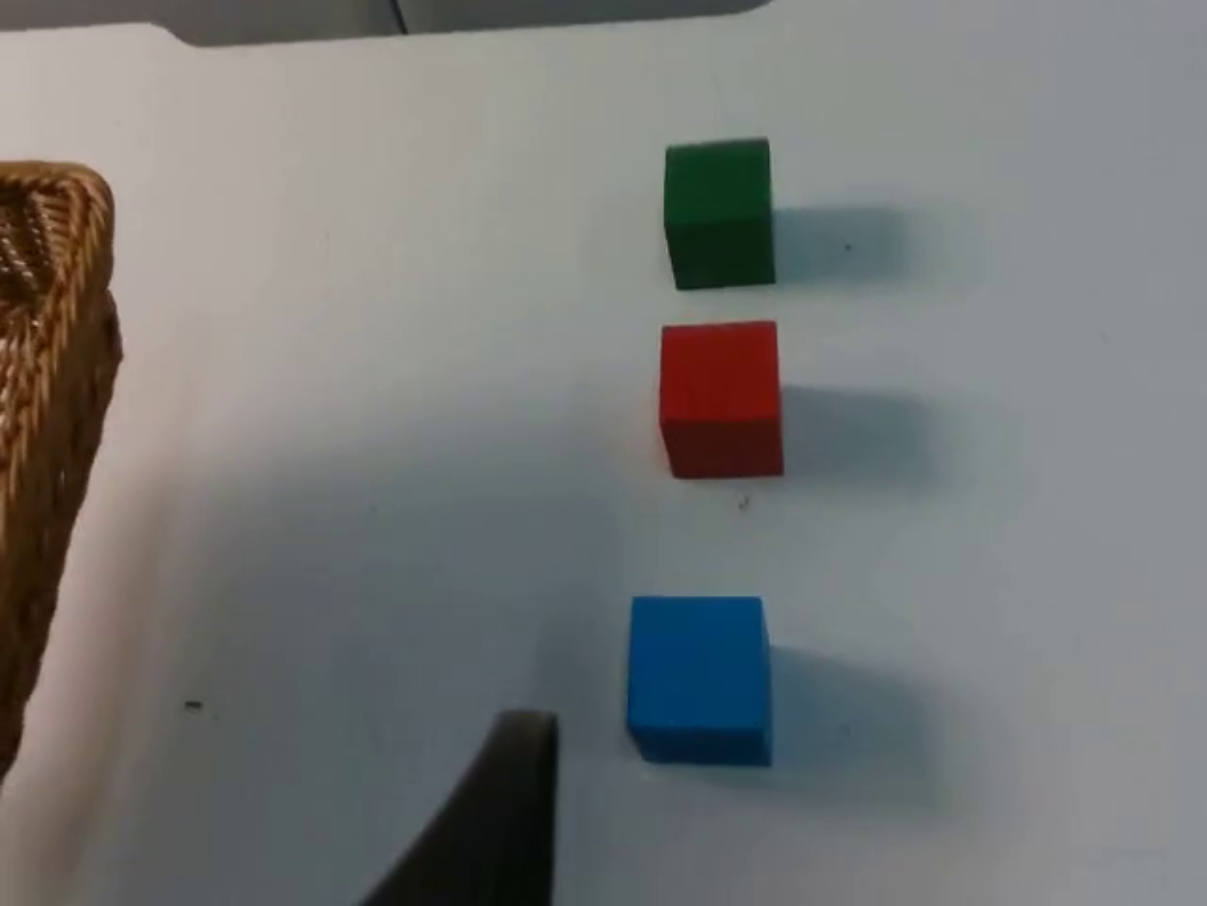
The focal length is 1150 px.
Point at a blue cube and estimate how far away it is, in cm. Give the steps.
Position in the image: (698, 650)
Opposite edges: (698, 599), (698, 763)
Apparent size = 763 - 599 = 164 px
Actual size ≈ 6.4 cm
Distance from the camera = focal length · actual size / apparent size = 1150 · 6.4 / 164 = 44.9 cm
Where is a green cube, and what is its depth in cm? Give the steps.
Position in the image: (719, 180)
Opposite edges: (714, 143), (723, 286)
Apparent size = √((723 - 714)² + (286 - 143)²) = 143 px
Actual size ≈ 6.6 cm
Distance from the camera = focal length · actual size / apparent size = 1150 · 6.6 / 143 = 53.1 cm
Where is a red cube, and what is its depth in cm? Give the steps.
Position in the image: (719, 395)
Opposite edges: (716, 325), (723, 476)
Apparent size = √((723 - 716)² + (476 - 325)²) = 151 px
Actual size ≈ 6.6 cm
Distance from the camera = focal length · actual size / apparent size = 1150 · 6.6 / 151 = 50.3 cm
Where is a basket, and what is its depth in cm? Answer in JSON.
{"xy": [61, 340], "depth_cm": 40.9}
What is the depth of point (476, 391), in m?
0.556
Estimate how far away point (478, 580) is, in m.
0.504
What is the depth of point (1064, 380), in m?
0.500
